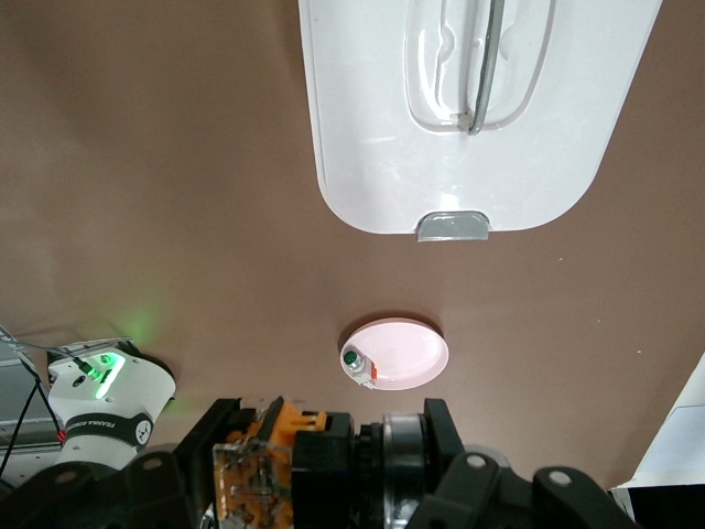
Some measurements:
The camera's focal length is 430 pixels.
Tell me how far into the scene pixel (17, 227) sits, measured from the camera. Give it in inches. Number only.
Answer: 22.3
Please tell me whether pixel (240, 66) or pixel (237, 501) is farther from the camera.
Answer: pixel (240, 66)
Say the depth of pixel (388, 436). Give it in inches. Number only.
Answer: 5.0
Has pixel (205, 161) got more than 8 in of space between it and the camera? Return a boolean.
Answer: True
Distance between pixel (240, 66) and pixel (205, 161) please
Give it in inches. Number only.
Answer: 4.8
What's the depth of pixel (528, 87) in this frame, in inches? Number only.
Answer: 12.1
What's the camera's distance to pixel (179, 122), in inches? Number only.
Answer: 18.7
